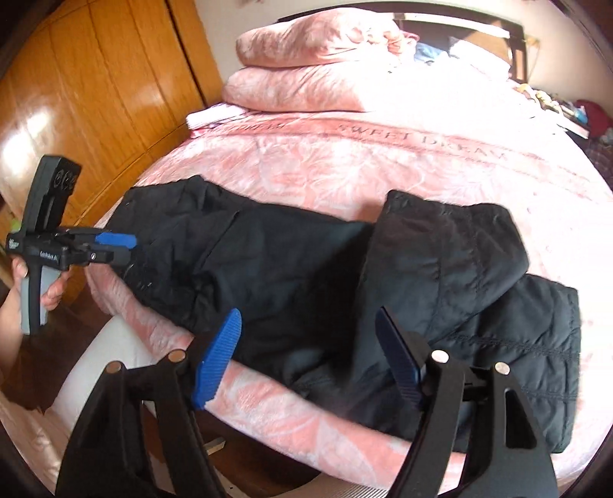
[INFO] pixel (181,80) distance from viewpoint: 1.504 meters
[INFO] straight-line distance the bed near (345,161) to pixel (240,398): 0.405 meters
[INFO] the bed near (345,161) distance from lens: 0.411 meters
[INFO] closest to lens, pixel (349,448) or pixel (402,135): pixel (349,448)
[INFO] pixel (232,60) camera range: 1.714 meters
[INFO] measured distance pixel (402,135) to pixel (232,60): 2.333 meters
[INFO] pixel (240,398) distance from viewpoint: 0.183 meters
